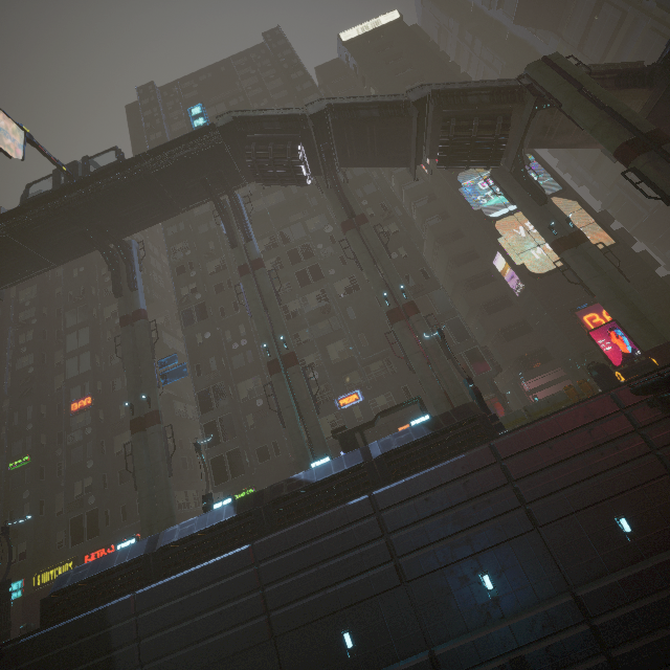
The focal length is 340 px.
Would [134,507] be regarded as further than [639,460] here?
Yes

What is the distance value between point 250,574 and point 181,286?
2802 centimetres

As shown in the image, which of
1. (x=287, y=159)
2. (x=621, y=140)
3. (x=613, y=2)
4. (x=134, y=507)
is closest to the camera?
(x=621, y=140)

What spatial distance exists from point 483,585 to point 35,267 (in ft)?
127

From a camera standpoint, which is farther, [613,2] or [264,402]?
[613,2]

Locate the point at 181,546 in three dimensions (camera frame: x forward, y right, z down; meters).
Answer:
(16.56, -7.58, 10.48)

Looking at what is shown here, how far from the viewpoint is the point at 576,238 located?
76.5 ft

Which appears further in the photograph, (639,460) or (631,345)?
(631,345)

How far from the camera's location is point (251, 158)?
25562 mm

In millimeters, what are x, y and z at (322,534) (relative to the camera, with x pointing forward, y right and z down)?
(15227, -547, 9065)

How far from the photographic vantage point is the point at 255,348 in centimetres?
3219

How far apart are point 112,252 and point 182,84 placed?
39.5 m

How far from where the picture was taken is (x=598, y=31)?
147 feet

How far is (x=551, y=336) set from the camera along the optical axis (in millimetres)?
28641

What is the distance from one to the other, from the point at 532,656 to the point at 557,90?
2722 cm

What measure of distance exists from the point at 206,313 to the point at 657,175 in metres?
33.3

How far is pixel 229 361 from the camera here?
105ft

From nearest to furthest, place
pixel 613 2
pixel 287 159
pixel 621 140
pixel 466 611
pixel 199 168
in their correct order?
pixel 466 611
pixel 621 140
pixel 287 159
pixel 199 168
pixel 613 2

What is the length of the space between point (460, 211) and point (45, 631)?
42279 mm

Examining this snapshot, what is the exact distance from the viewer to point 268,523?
1625 cm

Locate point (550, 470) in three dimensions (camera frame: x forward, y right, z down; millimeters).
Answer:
(14695, 9437, 5947)

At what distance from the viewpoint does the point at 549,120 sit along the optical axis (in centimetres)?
2320

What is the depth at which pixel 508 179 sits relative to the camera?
2627 centimetres
